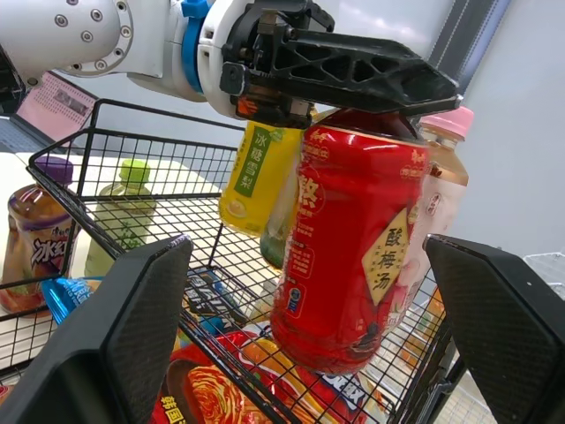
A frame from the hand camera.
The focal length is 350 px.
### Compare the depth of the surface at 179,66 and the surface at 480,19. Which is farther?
I'd go with the surface at 480,19.

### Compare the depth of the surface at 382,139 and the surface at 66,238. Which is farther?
I'd go with the surface at 66,238.

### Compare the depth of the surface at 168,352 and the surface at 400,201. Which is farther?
I'd go with the surface at 400,201.

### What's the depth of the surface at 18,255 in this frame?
Roughly 28.1 cm from the viewpoint.

